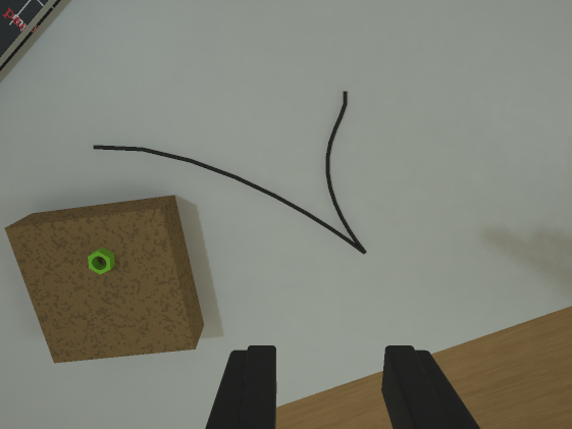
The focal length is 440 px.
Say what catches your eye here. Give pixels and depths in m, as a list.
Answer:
- nut (97,265): 0.321 m
- box (119,297): 0.334 m

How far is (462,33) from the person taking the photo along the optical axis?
30.6 centimetres

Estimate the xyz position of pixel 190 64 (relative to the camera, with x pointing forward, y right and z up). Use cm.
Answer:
(31.5, -6.9, 10.7)

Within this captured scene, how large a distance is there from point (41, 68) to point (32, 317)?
214 millimetres

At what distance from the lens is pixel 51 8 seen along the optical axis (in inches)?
11.99

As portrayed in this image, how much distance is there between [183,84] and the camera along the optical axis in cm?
32.0

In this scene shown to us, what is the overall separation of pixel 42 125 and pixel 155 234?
12.3 cm

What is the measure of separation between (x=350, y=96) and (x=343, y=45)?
0.115ft

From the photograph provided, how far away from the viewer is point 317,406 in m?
1.259

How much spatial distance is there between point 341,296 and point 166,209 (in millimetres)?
161

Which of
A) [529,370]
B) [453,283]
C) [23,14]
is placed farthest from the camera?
[529,370]

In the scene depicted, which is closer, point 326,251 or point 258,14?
point 258,14

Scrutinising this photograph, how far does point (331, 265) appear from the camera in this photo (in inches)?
14.26

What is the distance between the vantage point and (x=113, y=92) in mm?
322

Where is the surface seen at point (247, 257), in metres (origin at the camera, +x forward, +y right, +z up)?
(0.362, -0.032, -0.036)

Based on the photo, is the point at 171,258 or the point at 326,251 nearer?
the point at 171,258

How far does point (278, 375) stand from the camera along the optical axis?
39.8 centimetres

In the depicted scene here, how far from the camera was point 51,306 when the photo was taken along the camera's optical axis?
0.338m
